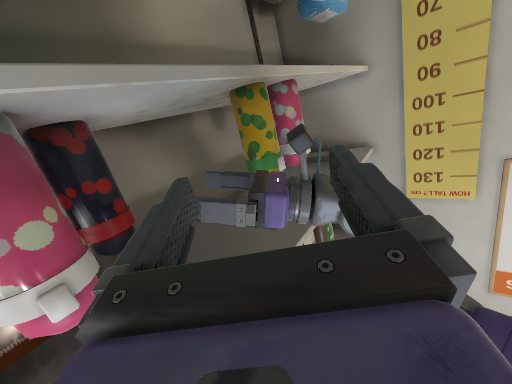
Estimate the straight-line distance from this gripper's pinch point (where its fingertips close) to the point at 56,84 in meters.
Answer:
0.165

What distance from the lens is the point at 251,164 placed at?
450 millimetres

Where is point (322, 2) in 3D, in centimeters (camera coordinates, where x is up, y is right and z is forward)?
(56.4, 19.8, 65.6)

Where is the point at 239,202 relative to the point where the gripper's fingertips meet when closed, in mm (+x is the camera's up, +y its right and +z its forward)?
(-21, -22, 102)

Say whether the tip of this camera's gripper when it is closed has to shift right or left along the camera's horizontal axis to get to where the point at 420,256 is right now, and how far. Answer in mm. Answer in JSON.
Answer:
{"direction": "right", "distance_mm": 39}

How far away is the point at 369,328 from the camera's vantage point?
4.4cm

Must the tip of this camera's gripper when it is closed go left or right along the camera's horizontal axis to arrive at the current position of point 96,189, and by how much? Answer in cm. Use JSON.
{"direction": "left", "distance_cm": 23.0}

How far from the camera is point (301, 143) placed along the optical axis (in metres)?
0.255

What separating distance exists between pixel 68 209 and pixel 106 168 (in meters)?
0.075

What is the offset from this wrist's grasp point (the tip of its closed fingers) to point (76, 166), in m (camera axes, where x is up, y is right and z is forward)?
(0.026, -0.245, 0.144)

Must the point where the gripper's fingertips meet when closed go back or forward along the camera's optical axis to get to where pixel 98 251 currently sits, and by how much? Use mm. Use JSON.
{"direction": "forward", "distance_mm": 186}

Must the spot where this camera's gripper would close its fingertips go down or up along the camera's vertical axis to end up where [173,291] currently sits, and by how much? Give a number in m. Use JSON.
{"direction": "down", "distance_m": 0.037}

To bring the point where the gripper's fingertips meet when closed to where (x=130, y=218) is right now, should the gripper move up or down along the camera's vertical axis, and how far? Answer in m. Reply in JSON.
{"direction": "down", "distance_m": 0.052}

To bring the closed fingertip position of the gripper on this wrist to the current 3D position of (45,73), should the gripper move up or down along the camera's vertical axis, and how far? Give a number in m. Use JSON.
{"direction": "up", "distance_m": 0.076}

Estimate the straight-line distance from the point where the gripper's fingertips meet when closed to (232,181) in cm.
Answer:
21.4

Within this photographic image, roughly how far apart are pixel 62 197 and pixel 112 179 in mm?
64

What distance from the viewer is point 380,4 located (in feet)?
2.616

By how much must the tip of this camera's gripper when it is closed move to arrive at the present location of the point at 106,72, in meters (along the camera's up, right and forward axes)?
(0.093, -0.129, 0.033)

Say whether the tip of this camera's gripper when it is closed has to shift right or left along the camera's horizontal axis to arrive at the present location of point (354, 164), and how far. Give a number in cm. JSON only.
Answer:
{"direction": "right", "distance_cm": 4.8}

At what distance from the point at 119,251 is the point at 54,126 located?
19.6 cm
